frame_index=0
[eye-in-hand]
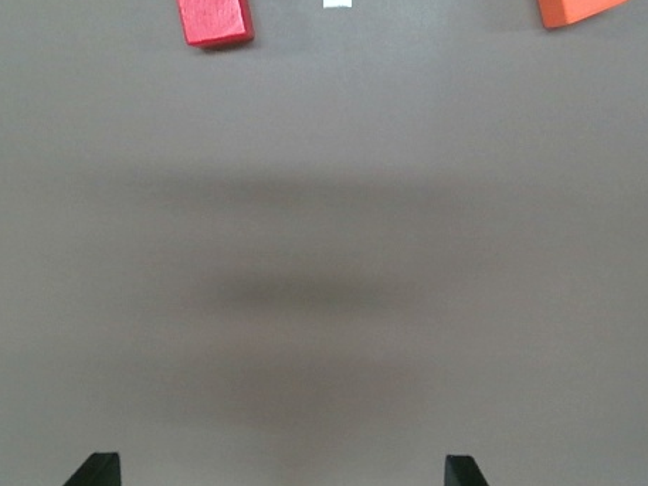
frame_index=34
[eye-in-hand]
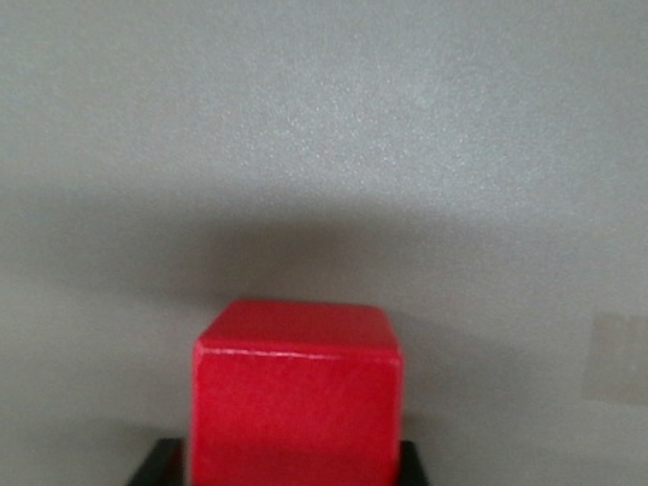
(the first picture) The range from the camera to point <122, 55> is 18.8 inches.
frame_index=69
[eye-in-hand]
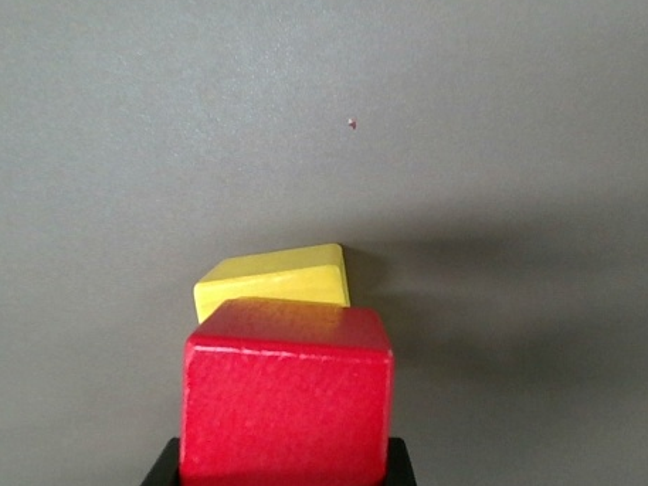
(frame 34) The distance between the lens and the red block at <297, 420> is 5.1 inches.
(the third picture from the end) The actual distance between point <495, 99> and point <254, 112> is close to 8.4 inches.
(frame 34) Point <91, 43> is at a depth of 6.4 inches.
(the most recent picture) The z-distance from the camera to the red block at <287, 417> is 5.1 inches.
